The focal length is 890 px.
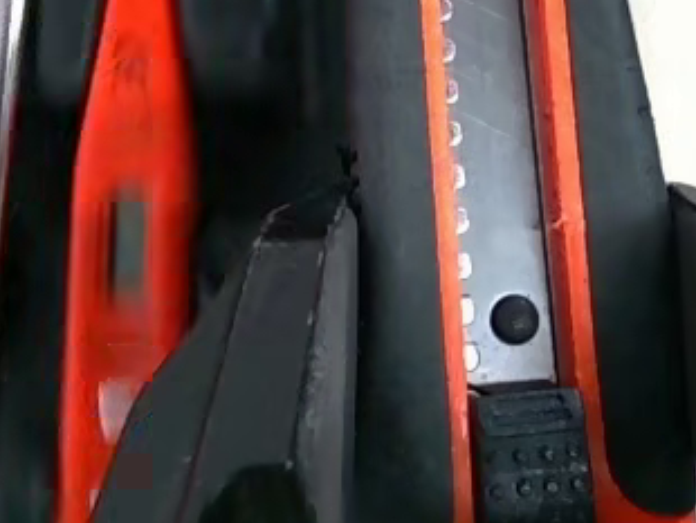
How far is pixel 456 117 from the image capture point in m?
0.109

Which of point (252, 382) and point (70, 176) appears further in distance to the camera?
point (70, 176)

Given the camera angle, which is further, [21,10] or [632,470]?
[21,10]

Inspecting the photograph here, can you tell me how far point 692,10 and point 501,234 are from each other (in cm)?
9.8

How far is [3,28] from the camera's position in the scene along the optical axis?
14.4cm

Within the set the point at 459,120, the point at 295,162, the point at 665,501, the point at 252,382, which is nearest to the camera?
the point at 252,382

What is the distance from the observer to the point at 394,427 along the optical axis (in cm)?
9.1

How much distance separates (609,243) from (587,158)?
10 mm

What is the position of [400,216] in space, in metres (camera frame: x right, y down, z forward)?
(0.006, -0.005, 0.098)

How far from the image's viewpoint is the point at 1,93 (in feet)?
0.467

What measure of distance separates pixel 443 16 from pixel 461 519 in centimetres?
6.2

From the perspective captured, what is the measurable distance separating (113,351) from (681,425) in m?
0.077

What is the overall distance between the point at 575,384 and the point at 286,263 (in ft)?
0.111

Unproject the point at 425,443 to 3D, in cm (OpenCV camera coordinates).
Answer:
(0.8, 1.8, 8.9)

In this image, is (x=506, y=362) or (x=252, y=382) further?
(x=506, y=362)

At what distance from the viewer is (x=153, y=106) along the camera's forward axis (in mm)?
137

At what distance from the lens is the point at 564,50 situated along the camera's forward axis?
0.334 feet

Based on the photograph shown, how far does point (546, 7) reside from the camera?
0.339 feet

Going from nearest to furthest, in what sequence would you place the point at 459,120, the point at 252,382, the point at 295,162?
1. the point at 252,382
2. the point at 459,120
3. the point at 295,162

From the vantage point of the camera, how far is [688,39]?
169mm

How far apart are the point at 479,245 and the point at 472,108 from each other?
1.8cm

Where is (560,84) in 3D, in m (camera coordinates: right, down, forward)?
(0.025, -0.021, 0.101)

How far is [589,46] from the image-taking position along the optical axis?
10.0cm
